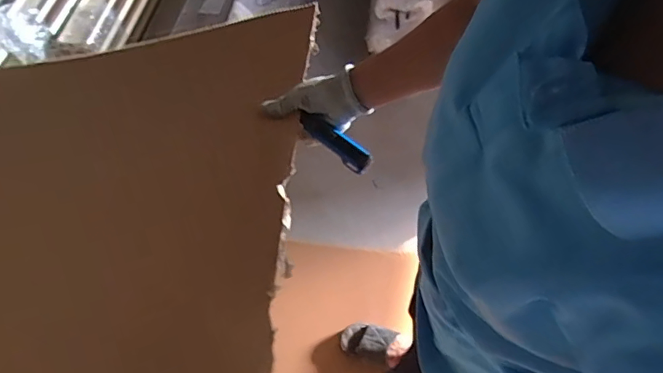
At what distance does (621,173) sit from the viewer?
0.158 metres

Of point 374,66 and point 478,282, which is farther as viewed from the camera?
point 374,66

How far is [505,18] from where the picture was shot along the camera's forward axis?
0.946ft

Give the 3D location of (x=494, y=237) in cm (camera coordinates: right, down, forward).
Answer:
(9.0, 2.8, 27.1)

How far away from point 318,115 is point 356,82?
0.076 m

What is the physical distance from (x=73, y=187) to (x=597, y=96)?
110.6 centimetres

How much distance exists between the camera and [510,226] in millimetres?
264

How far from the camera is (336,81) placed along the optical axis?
0.595 m

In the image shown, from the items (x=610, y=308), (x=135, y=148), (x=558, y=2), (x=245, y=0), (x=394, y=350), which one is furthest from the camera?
(x=245, y=0)

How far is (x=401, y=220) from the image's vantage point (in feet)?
4.875

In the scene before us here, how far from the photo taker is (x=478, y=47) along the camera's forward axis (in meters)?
0.319

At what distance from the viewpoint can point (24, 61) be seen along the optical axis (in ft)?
4.617

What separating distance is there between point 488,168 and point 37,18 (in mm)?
1497

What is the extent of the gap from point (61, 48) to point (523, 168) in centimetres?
155.2

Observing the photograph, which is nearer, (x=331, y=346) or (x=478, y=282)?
(x=478, y=282)

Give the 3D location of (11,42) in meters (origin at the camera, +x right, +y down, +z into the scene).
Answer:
(-0.876, -0.394, 1.342)

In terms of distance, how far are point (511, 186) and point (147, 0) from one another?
5.807 ft

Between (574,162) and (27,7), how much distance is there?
1.551 meters

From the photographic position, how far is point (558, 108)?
0.188 meters

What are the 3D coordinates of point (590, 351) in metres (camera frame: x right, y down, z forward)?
(0.102, 0.065, 0.193)

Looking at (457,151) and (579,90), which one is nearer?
(579,90)

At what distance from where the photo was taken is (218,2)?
1555 millimetres

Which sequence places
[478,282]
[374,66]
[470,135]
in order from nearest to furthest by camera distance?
1. [478,282]
2. [470,135]
3. [374,66]
